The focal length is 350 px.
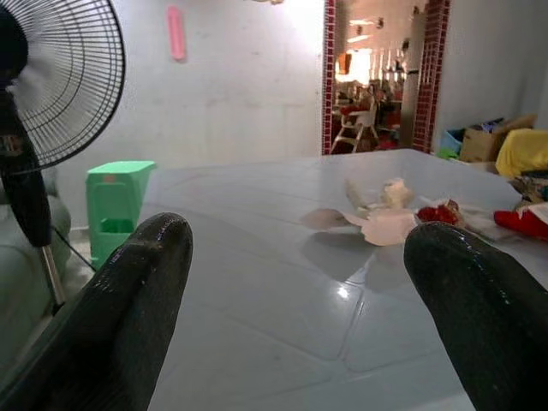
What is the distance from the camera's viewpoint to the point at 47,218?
77.9 cm

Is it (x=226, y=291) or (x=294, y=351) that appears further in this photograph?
(x=226, y=291)

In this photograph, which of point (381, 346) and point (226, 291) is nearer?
point (381, 346)

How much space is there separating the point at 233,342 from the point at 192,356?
3.3cm

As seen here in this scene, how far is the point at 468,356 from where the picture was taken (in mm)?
75

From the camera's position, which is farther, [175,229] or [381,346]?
[381,346]

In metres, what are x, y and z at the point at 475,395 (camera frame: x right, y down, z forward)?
(0.043, 0.041, 0.075)

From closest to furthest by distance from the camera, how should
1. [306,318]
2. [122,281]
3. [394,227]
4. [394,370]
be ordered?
[122,281] < [394,370] < [306,318] < [394,227]

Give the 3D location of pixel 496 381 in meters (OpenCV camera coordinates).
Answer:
(0.043, 0.035, 0.069)

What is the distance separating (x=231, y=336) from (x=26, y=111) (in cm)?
63.8

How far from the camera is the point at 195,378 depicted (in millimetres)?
244

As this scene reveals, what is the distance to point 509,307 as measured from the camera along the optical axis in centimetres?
6.6

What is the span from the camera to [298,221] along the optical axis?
1.746 ft

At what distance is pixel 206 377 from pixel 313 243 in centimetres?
24.3

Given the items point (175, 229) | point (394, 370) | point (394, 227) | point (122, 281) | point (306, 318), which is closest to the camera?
point (122, 281)

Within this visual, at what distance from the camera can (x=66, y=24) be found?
0.607 meters

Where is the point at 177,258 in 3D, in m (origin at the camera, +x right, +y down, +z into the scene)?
(-0.024, 0.013, 0.085)

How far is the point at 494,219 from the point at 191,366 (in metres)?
0.447

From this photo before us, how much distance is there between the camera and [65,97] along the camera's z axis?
65.8cm

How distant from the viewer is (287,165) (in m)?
0.925

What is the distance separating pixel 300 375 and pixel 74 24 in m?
0.681

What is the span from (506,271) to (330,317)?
25.2 centimetres

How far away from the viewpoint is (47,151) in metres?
0.691
